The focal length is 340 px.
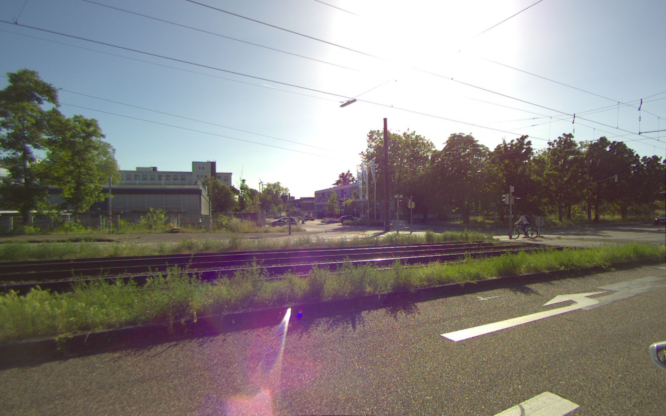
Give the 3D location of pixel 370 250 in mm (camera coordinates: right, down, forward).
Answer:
(1413, 1546, 13858)

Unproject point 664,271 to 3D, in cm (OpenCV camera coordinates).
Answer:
(867, 154, 899)

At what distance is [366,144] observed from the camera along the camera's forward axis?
2621 inches

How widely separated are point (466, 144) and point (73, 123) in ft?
153

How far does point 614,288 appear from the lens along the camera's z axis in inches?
270

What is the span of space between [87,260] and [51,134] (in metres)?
17.0

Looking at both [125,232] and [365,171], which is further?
[365,171]

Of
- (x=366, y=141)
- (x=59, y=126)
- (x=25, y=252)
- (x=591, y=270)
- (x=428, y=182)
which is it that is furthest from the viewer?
(x=366, y=141)

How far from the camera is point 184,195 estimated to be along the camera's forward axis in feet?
143

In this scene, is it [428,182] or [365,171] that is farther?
[365,171]

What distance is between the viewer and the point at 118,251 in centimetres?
1056

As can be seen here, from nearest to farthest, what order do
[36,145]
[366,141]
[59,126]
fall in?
[59,126], [36,145], [366,141]

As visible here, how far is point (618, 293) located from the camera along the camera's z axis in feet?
21.1

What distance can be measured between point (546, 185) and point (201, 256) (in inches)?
2259

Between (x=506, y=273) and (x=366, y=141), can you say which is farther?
(x=366, y=141)

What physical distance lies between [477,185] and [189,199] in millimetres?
39126

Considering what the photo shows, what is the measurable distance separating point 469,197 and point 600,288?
150 feet

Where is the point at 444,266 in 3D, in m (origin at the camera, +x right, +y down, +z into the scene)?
(2.36, 1.16, 7.37)

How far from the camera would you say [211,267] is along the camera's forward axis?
862 cm

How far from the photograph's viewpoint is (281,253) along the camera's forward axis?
39.6ft

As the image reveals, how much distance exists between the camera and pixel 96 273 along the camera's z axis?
7.91m

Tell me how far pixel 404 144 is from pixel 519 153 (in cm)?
2143

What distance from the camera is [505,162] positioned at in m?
44.0
